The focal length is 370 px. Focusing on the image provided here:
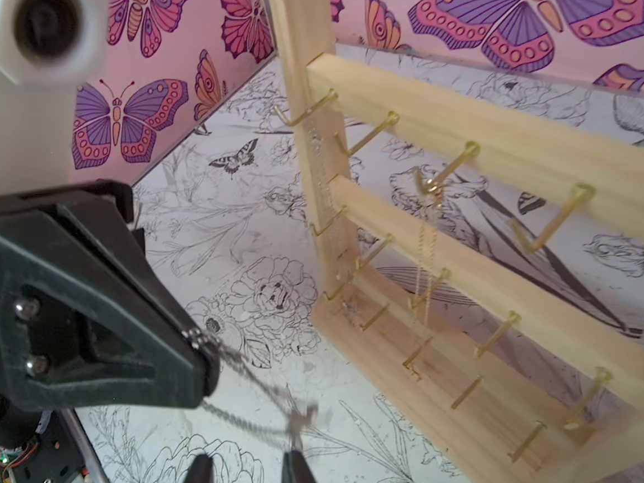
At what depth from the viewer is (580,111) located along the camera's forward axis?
539mm

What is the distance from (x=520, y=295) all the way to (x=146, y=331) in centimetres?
19.5

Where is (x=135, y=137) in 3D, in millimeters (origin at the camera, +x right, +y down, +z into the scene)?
(-365, -192, 685)

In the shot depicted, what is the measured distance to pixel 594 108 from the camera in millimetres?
538

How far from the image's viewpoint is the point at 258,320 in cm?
43.8

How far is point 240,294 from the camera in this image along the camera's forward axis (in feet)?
1.515

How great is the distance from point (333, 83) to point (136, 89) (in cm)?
58.7

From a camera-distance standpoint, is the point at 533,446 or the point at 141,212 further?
the point at 141,212

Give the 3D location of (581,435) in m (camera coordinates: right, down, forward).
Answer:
(0.148, 0.108, 0.252)

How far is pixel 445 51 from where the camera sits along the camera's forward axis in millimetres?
678

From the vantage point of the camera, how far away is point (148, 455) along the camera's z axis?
14.27 inches

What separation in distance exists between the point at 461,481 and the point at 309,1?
0.344 m

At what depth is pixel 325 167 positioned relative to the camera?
0.272m

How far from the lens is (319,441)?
0.355 meters

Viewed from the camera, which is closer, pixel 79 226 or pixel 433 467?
pixel 79 226
